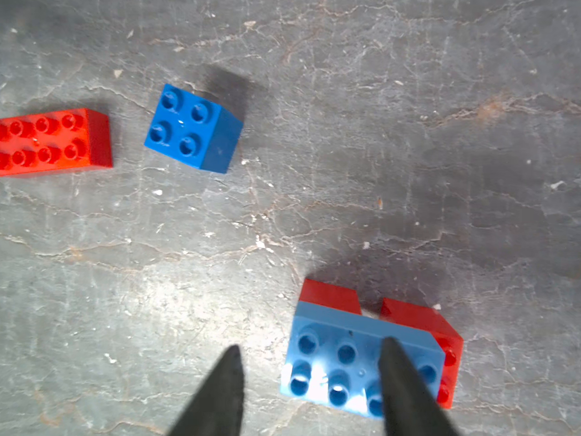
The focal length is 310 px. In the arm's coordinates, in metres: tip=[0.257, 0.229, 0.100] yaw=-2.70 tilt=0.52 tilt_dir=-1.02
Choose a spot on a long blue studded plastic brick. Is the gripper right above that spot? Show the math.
Long blue studded plastic brick: at (335, 343)
Going straight down, the gripper lands at: (315, 332)
Gap right in the image ≈ 0.009 m
Gap up in the image ≈ -0.005 m
Image right, in the arm's axes = (cos(yaw), sin(yaw)) = (cos(-2.70), sin(-2.70)) = (-0.904, -0.427)
Image up, in the arm's axes = (-sin(yaw), cos(yaw)) = (0.427, -0.904)
Move = gap right · image right + gap up · image up = 0.009 · (-0.904, -0.427) + (-0.005) · (0.427, -0.904) = (-0.010, 0.001) m
Goal = tip + move = (0.257, 0.229) + (-0.010, 0.001) = (0.247, 0.230) m
Distance to move = √((-0.010)² + 0.001²) = 0.010 m
Lined up (within 0.02 m)? 0.010 < 0.02, so yes
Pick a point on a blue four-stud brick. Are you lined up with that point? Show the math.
Blue four-stud brick: at (196, 129)
Going straight down, the gripper lands at: (315, 332)
Gap right in the image ≈ -0.061 m
Gap up in the image ≈ 0.084 m
Image right, in the arm's axes = (cos(yaw), sin(yaw)) = (cos(-2.70), sin(-2.70)) = (-0.904, -0.427)
Image up, in the arm's axes = (-sin(yaw), cos(yaw)) = (0.427, -0.904)
Move = gap right · image right + gap up · image up = -0.061 · (-0.904, -0.427) + 0.084 · (0.427, -0.904) = (0.091, -0.050) m
Goal = tip + move = (0.257, 0.229) + (0.091, -0.050) = (0.348, 0.179) m
Distance to move = √(0.091² + (-0.050)²) = 0.104 m
Lined up (within 0.02 m)? 0.104 ≥ 0.02, so no
